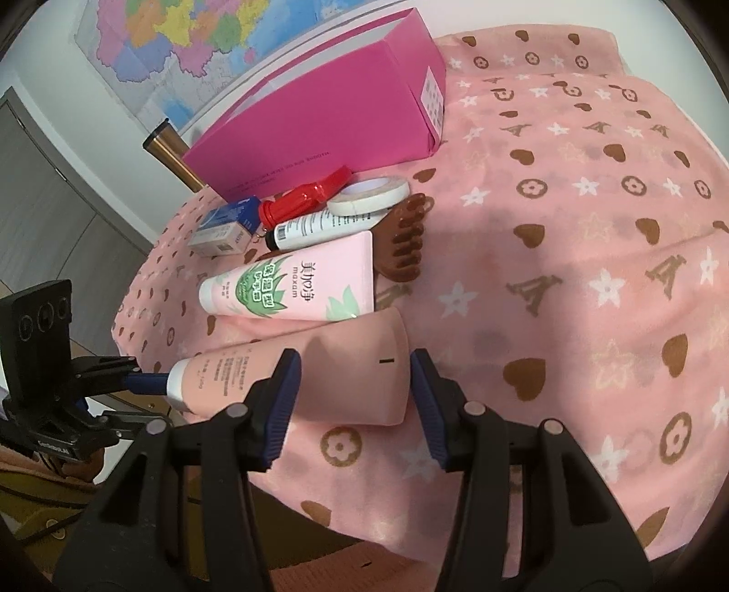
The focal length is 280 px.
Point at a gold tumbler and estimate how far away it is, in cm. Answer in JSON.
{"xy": [165, 145], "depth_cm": 45.8}
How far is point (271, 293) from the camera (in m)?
0.170
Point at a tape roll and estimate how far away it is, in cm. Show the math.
Pixel: (368, 196)
Endpoints: (327, 206), (409, 186)
Span in pixels = √((409 − 327)² + (206 − 186)²) = 84 px
Actual span ≈ 5.6 cm
Depth = focal length × actual span ÷ span in pixels = 280 × 5.6 ÷ 84 = 18.7 cm
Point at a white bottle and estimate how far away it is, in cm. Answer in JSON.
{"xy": [320, 227], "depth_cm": 19.7}
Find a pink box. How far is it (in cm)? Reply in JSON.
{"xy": [360, 101], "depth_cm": 17.7}
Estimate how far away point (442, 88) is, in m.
0.248
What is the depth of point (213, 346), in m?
0.207
